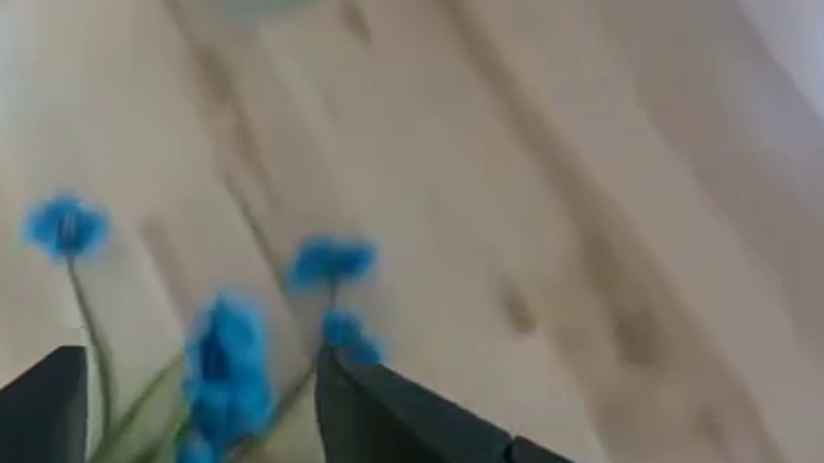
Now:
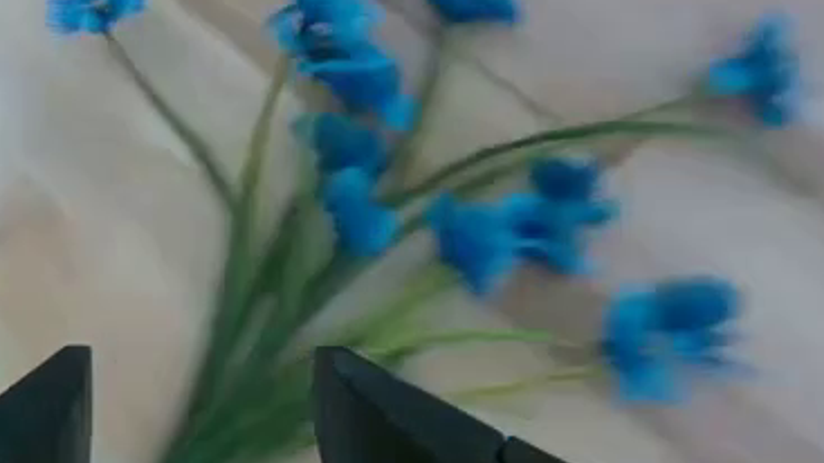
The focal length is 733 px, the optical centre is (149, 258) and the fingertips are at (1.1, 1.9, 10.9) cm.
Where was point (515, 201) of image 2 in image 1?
out of view
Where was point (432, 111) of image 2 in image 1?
[287, 417]
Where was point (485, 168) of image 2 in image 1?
out of view
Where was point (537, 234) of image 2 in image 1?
out of view
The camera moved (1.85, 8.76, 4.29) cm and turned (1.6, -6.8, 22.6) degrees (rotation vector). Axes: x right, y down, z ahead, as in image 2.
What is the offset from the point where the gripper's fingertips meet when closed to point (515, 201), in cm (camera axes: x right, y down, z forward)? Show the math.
Same point in image 1: out of view, so can't triangulate
Estimated depth ≈ 21.8 cm
Right of the camera = (x - centre x) · depth / focal length = (515 - 149) · 21.8 / 733 = 10.9 cm
Down from the camera = (y - centre y) · depth / focal length = (201 - 258) · 21.8 / 733 = -1.7 cm
From the fingertips = (right, down, depth) - fingertips = (10.9, -1.7, 21.8) - (1.1, 1.9, 10.9) = (9.8, -3.6, 10.9) cm
Between the fingers? no
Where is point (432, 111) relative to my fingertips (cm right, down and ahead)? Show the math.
Same point in image 1: (287, 417)
Lens distortion: small
Corrected for the turn = (287, 417) rotated by (-1.6, 6.8, -22.6) degrees = (436, 359)
Shift in y = 359 - 111 = 248 px
Pixels from centre = 359 - 258 = 101 px
Depth = (focal length · move down - pixels from centre · move ahead) / shift = (733 · 8.76 - 101 · 4.29) / 248 = (6421.08 - 433.29) / 248 = 5987.79 / 248 = 24.1 cm
Right of the camera = (x - centre x) · depth / focal length = (432 - 149) · 24.1 / 733 = 9.3 cm
Down from the camera = (y - centre y) · depth / focal length = (111 - 258) · 24.1 / 733 = -4.8 cm
From the fingertips = (right, down, depth) - fingertips = (9.3, -4.8, 24.1) - (1.1, 1.9, 10.9) = (8.2, -6.7, 13.2) cm
Between the fingers? no
